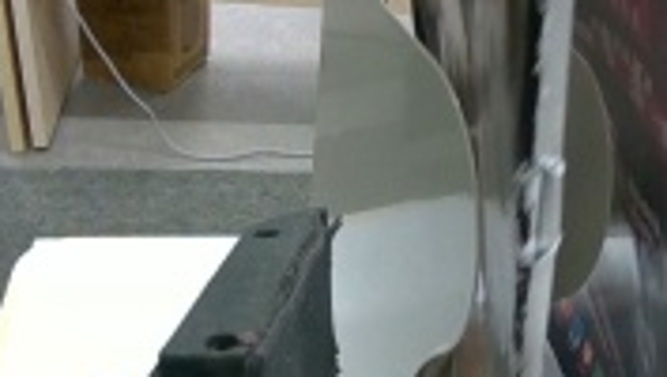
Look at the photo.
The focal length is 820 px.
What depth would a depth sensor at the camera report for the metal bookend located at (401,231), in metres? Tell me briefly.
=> It's 0.23 metres away.
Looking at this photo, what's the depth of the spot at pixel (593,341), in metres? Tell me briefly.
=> The spot at pixel (593,341) sits about 0.30 metres away.
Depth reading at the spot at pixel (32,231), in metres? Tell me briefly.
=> Close to 1.47 metres.
